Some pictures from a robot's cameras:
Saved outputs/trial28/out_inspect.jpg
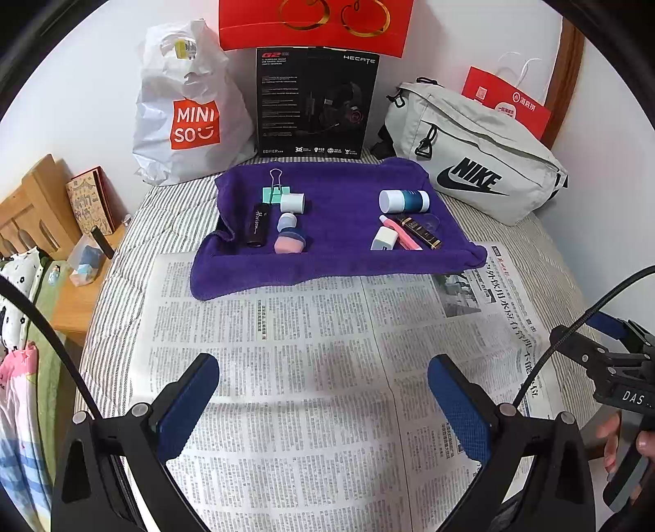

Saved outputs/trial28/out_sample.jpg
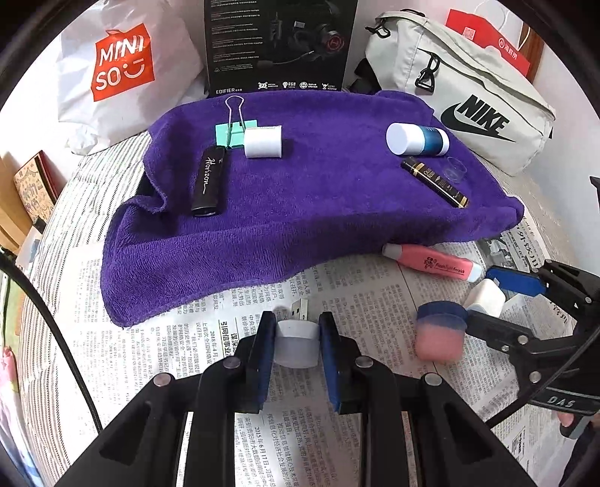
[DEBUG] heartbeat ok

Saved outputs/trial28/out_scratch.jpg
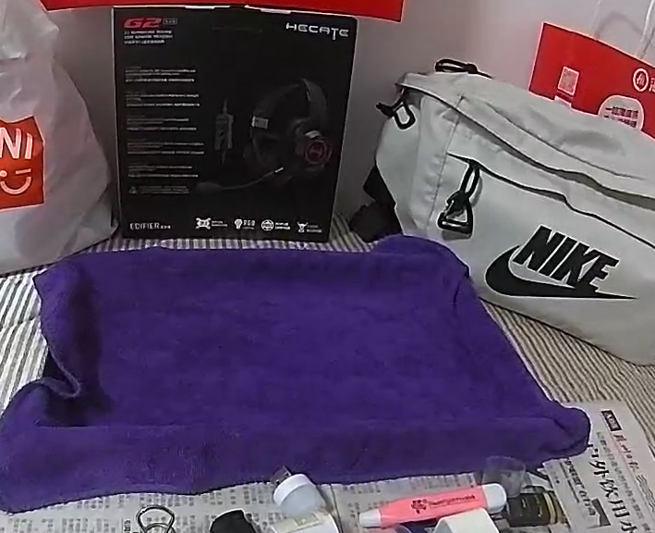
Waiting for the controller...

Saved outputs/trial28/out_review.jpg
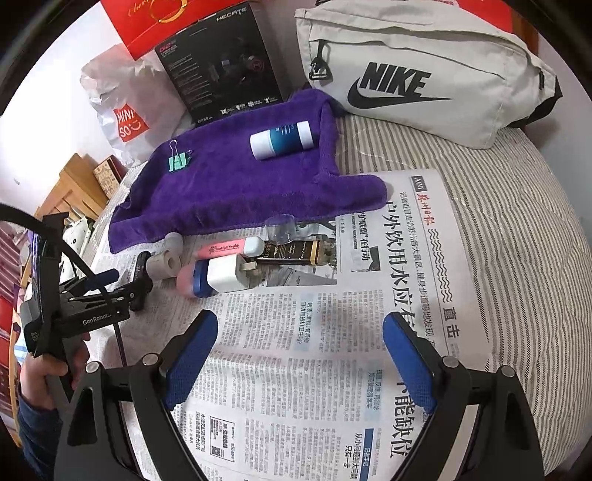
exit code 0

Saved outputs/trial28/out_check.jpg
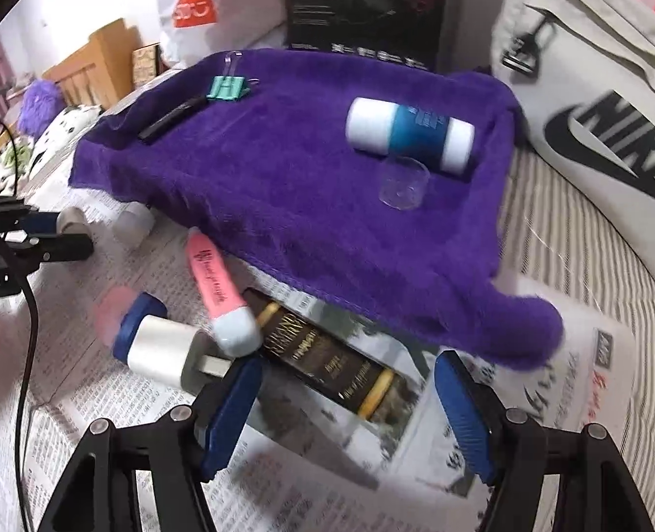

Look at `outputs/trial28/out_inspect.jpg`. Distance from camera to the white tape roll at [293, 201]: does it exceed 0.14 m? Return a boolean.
True
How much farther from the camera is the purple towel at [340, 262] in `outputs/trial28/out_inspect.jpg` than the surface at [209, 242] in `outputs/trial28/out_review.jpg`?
0.042 m
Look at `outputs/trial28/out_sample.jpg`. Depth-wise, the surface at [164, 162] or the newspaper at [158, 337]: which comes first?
The newspaper at [158, 337]
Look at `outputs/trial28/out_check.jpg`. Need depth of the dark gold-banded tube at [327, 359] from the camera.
0.113 m
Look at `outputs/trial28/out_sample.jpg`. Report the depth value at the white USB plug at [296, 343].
0.106 m
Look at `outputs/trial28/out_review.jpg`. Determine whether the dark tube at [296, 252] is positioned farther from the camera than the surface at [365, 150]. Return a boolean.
False
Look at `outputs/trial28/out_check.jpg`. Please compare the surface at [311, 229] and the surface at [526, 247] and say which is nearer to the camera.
The surface at [311, 229]
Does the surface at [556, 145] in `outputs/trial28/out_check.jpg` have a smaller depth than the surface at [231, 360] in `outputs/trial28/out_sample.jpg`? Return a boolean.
False
